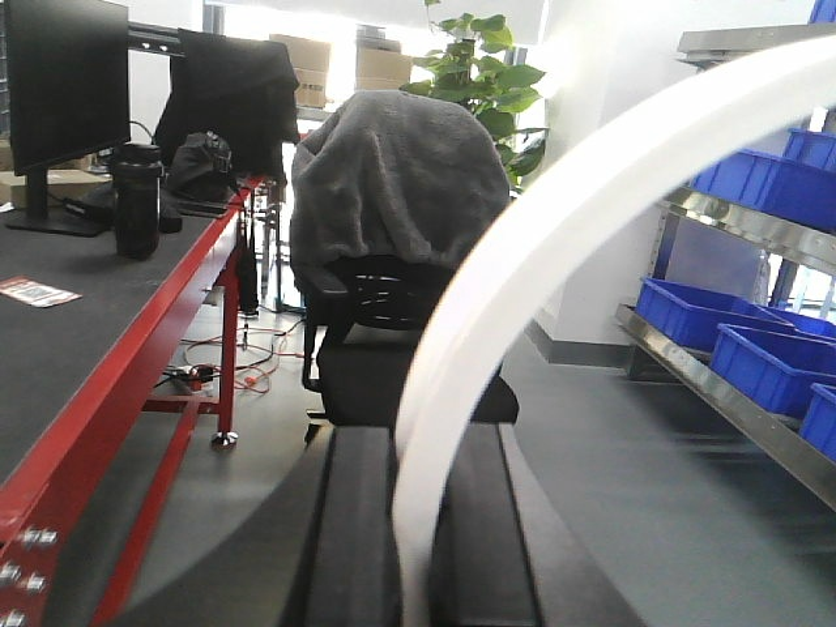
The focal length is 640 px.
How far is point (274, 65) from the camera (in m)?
1.93
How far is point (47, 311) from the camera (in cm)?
95.1
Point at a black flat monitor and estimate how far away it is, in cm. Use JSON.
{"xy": [65, 85], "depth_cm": 123.6}
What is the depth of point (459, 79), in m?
2.83
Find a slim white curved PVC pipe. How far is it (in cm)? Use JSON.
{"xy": [627, 149], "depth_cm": 7.7}
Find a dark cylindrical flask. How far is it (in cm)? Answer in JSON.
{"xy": [137, 196], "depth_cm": 117.2}
